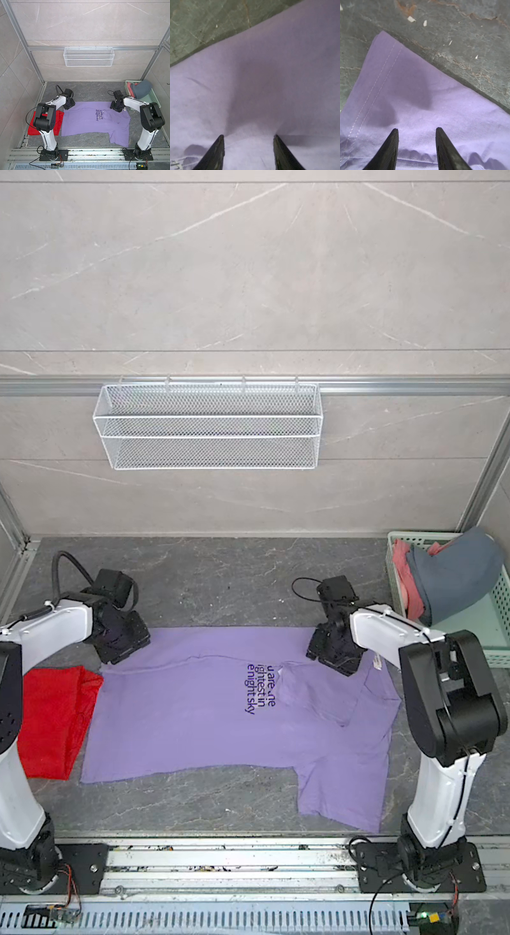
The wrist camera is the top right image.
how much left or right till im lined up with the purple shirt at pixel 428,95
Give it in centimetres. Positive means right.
1.4
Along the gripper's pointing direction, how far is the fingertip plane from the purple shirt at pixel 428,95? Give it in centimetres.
2.9
